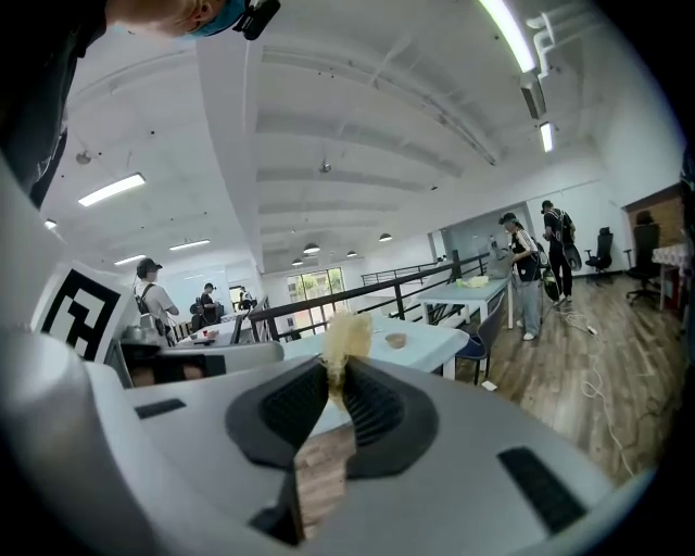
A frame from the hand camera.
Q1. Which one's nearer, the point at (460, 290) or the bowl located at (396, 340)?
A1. bowl located at (396, 340)

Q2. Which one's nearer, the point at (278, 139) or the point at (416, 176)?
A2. point at (278, 139)

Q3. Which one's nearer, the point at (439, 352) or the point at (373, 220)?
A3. point at (439, 352)

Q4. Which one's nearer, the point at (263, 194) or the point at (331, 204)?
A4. point at (263, 194)

